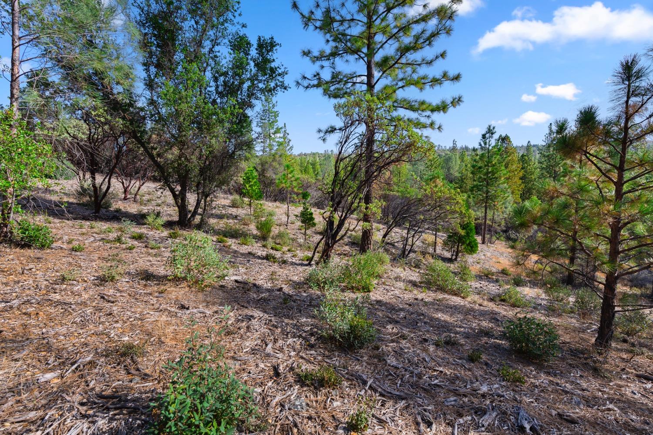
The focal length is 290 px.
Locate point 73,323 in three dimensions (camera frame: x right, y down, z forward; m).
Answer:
(-3.11, 1.31, 3.60)

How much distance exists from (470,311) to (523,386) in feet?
11.2

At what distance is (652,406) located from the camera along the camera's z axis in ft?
11.8

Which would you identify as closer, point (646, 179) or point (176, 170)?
point (646, 179)

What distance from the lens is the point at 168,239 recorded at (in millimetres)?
8484

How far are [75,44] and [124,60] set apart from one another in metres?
1.27

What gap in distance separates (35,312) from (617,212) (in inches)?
326

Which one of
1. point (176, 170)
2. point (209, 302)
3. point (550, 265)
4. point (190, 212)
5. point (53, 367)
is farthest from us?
point (190, 212)

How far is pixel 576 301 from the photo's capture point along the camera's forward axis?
9102 mm

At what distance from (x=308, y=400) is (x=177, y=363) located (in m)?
1.29

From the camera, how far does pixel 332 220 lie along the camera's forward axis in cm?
782

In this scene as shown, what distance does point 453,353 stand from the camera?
436cm

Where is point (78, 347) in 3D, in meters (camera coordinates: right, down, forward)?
(-2.66, 1.40, 3.14)

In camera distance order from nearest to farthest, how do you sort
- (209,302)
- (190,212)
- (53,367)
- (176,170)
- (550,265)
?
(53,367) < (209,302) < (550,265) < (176,170) < (190,212)

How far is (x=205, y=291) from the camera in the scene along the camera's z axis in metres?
5.21

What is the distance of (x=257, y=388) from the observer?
114 inches

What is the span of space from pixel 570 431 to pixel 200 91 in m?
11.3

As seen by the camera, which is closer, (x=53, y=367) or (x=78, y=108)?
(x=53, y=367)

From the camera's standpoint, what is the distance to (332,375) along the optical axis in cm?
311

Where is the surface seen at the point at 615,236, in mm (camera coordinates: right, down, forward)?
(4978, 333, 5043)

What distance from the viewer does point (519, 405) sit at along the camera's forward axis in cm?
313

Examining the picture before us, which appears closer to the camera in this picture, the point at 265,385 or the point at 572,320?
the point at 265,385

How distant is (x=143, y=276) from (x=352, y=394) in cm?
438
